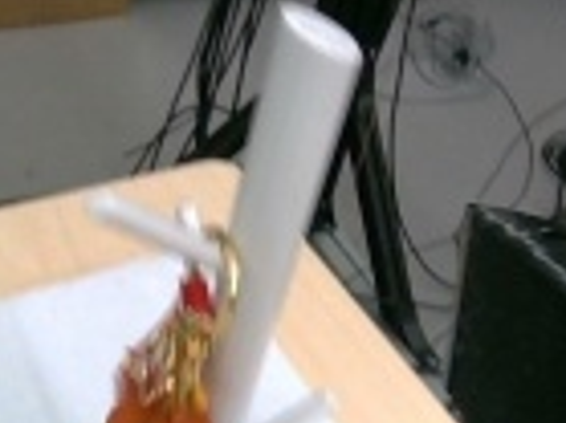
Operator: Which object has the greater depth, the surface at (425, 294) or the post at (274, 242)?
Robot: the surface at (425, 294)
Operator: Which object has the greater depth, the surface at (291, 140) or the surface at (63, 6)?
Robot: the surface at (63, 6)
Operator: Which object has the greater depth, the surface at (107, 217) or the surface at (83, 63)?
Robot: the surface at (83, 63)
